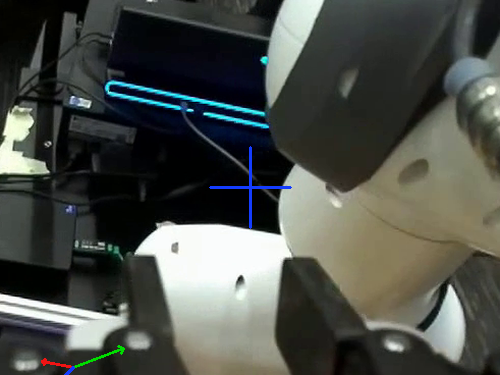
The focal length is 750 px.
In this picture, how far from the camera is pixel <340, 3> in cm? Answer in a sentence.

The camera is 29.3cm from pixel <340, 3>.

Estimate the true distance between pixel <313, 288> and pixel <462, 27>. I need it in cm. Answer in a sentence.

The distance is about 14.5cm.

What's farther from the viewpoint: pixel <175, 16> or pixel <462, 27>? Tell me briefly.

Looks like pixel <175, 16>.

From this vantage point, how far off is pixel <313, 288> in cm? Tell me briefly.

Somewhere near 16.0cm.

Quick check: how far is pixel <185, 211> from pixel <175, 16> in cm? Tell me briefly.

29.2cm

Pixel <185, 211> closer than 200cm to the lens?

Yes

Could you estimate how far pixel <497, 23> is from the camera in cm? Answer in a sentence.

I'd estimate 27.9cm.

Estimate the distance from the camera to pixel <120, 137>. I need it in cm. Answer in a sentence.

The camera is 115.2cm from pixel <120, 137>.

